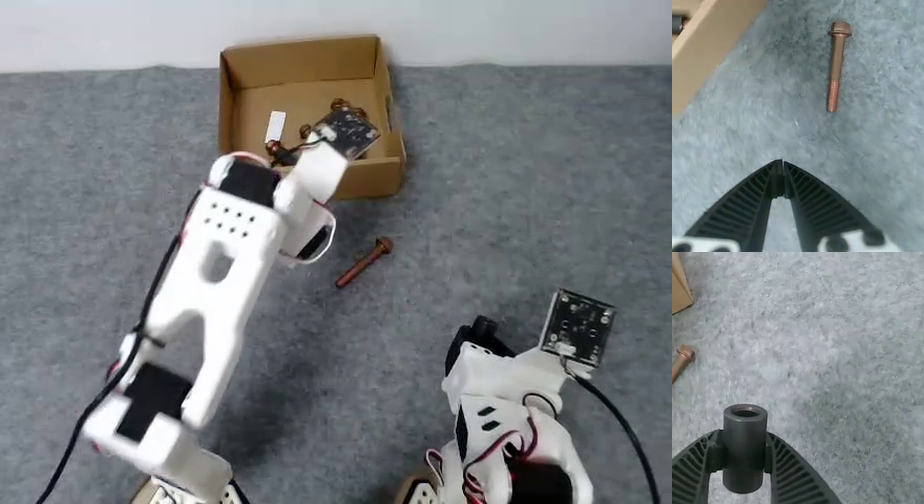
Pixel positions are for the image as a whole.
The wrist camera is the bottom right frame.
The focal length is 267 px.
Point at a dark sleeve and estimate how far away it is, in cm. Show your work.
Pixel: (744, 451)
Opposite edges: (745, 404), (745, 493)
Size in the image = 493 - 404 = 89 px
Physical size: about 4.3 cm
Distance from the camera = focal length * physical size / size in the image = 267 * 4.3 / 89 = 12.9 cm
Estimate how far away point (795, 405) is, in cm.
24.0
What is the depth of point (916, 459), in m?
0.20
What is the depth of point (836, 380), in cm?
24.1
